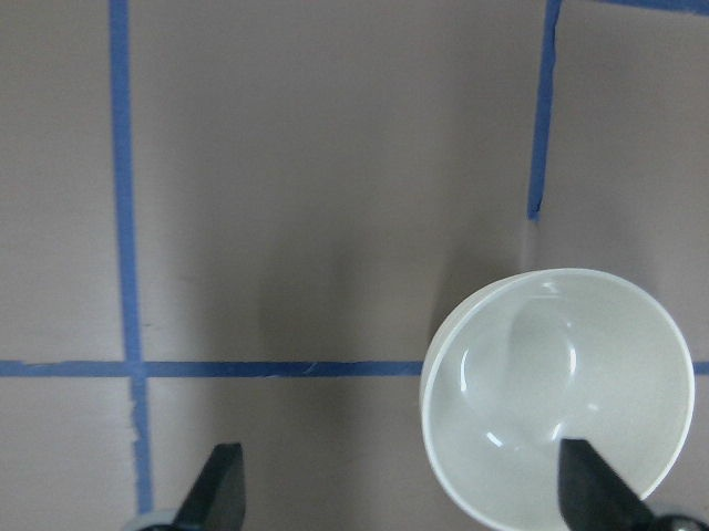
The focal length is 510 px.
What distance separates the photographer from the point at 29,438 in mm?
305

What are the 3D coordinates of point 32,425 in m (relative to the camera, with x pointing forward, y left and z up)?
(0.304, 0.193, -0.094)

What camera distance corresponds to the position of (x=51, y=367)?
0.300 metres

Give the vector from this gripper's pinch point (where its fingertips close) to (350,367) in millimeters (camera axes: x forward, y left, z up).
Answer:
(162, 17, -6)

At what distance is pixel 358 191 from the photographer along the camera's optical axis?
1.005 ft

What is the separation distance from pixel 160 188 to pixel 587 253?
10.46 inches

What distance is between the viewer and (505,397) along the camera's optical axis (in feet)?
1.096

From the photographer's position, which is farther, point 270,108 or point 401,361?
point 401,361

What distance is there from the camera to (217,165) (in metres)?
0.294

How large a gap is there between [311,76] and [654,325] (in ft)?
0.760

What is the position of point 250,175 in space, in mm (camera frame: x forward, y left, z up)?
(297, 62, 53)

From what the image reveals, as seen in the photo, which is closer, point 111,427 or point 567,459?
point 567,459

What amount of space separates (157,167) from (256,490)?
0.684 feet

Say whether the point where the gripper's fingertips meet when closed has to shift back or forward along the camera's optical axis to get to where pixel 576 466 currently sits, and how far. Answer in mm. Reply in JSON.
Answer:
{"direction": "back", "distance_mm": 28}

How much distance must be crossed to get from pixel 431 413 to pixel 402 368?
0.180ft

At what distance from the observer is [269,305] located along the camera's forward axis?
1.017 ft

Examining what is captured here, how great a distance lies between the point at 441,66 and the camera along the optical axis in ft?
0.988

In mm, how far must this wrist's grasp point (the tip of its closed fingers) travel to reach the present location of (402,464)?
192

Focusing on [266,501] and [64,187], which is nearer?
[64,187]

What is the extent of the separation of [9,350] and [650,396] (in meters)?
0.369

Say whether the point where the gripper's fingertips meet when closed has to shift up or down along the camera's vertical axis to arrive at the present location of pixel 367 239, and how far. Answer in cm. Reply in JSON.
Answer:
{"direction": "up", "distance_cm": 7.5}

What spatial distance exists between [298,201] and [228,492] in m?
0.197

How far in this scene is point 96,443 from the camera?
0.310 m

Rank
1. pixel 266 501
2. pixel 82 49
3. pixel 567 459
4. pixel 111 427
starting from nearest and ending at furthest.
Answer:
pixel 567 459, pixel 82 49, pixel 111 427, pixel 266 501

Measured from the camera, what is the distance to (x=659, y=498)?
0.368 meters

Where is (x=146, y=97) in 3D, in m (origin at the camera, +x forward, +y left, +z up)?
(0.284, 0.116, 0.094)

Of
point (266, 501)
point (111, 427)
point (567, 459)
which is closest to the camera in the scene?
point (567, 459)
